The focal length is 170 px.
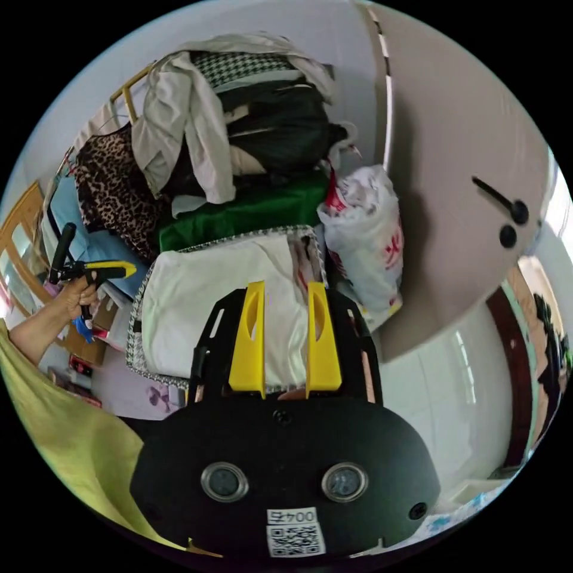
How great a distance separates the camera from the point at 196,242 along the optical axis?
0.45m

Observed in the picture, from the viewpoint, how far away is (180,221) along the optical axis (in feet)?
1.37

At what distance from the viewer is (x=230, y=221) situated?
1.364 ft

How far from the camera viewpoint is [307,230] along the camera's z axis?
349 millimetres

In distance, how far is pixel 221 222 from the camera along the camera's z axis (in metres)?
0.42

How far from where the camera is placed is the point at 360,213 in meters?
0.33

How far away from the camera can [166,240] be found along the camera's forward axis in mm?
438

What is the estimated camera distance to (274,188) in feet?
1.31

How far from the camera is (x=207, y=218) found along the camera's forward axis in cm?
41.2
